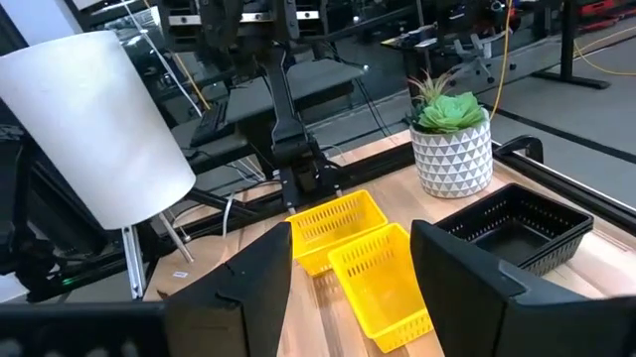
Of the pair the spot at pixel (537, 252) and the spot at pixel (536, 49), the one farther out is the spot at pixel (536, 49).
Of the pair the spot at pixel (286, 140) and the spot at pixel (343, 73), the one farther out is the spot at pixel (343, 73).
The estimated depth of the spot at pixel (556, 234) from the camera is 41.1 centimeters.
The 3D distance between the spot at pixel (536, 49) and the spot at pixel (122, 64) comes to 477.5 centimeters.
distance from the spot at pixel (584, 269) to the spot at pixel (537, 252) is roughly 9.5 centimeters
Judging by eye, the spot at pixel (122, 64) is 43.5 centimeters from the camera.
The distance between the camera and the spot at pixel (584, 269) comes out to 38.6 centimeters.
